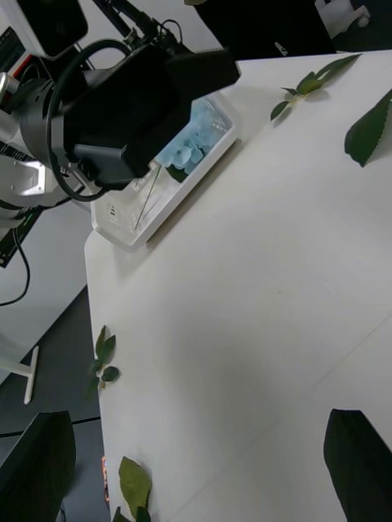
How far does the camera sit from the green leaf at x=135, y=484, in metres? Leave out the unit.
0.399
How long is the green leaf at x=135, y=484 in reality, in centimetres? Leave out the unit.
6.6
